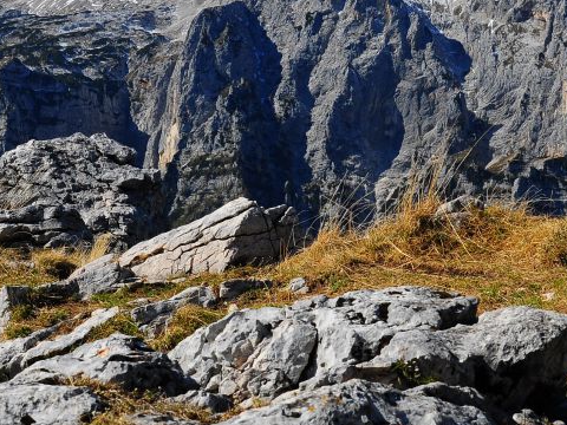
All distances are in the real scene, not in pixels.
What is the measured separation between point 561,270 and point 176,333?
6.63 meters

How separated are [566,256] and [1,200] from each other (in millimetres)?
15837

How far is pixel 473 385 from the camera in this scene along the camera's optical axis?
699 cm

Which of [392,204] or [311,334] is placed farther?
[392,204]

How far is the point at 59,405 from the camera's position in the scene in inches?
242

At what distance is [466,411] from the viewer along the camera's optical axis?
19.3ft

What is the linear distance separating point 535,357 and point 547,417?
1.70ft

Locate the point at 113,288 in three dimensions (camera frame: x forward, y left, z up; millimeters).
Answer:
(12966, 2730, -1221)

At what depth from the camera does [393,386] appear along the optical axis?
6.53 metres

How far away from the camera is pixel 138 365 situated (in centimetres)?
709

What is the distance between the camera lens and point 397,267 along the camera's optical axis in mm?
13093

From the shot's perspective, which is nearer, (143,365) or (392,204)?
(143,365)

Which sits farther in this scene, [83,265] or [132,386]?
[83,265]

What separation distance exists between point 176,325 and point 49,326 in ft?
7.92

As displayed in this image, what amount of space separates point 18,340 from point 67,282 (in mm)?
2769

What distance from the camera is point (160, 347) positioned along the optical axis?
941 cm

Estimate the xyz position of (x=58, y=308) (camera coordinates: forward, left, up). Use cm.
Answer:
(1209, 337, -144)

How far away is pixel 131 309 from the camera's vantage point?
10947 mm

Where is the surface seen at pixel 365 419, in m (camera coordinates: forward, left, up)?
(5.42, -0.55, -1.39)

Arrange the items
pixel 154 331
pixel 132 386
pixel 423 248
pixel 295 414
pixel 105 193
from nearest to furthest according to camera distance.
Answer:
pixel 295 414 < pixel 132 386 < pixel 154 331 < pixel 423 248 < pixel 105 193

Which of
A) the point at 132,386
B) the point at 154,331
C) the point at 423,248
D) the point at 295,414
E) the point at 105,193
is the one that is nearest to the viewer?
the point at 295,414

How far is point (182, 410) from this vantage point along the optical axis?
6424mm

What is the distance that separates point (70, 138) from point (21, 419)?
63.9ft
